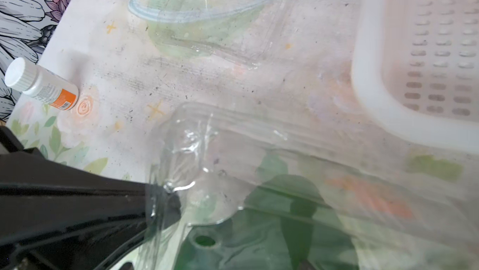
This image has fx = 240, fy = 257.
### How far should the jaws open to grab the bottle at x=28, y=78?
3.9cm

### Compute the depth of the bottle at x=28, y=78 in camera coordinates.
30.8cm

### What's the z-distance of the container at x=456, y=68 from the camera?
19.7cm

